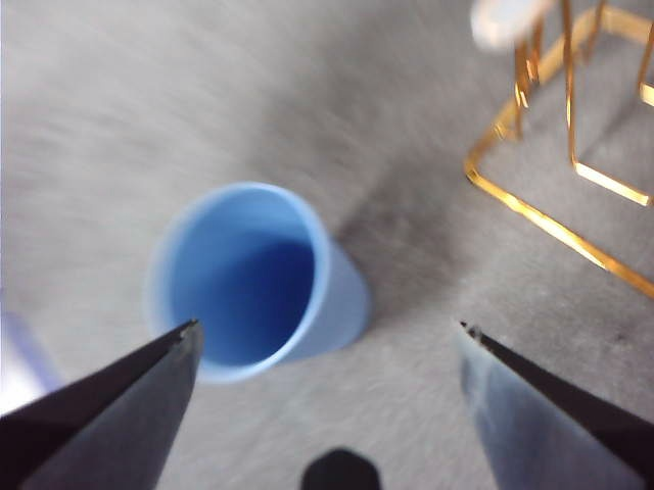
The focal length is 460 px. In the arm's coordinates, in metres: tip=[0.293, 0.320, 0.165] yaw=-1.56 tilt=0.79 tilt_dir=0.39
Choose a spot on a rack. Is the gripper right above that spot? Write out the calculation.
Rack: pixel (552, 219)
Spot straight below the gripper: (420, 372)
Error right in the picture ≈ 0.078 m
Error up in the picture ≈ 0.080 m
Picture right, in the arm's axes = (cos(yaw), sin(yaw)) = (cos(-1.56), sin(-1.56)) = (0.011, -1.000)
Picture up, in the arm's axes = (-sin(yaw), cos(yaw)) = (1.000, 0.011)
Move = error right × picture right + error up × picture up = 0.078 × (0.011, -1.000) + 0.080 × (1.000, 0.011) = (0.081, -0.077) m
Goal = tip + move = (0.293, 0.320) + (0.081, -0.077) = (0.374, 0.243) m
Length of the move = √(0.081² + (-0.077)²) = 0.112 m
Lined up (within 0.02 m)? 0.112 ≥ 0.02, so no
